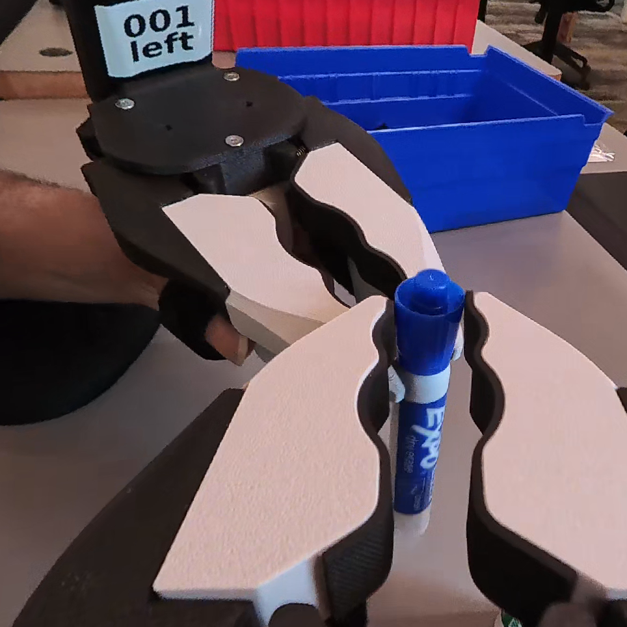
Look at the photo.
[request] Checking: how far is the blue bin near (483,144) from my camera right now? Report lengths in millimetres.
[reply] Roughly 405 millimetres
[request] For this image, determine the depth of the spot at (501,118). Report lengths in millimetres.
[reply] Roughly 560 millimetres
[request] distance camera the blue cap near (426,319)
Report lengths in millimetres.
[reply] Roughly 127 millimetres
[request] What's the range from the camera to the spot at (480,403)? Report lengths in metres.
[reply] Roughly 0.10 metres
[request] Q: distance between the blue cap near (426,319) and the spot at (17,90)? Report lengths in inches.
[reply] Roughly 29 inches
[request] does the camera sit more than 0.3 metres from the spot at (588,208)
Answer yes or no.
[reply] Yes
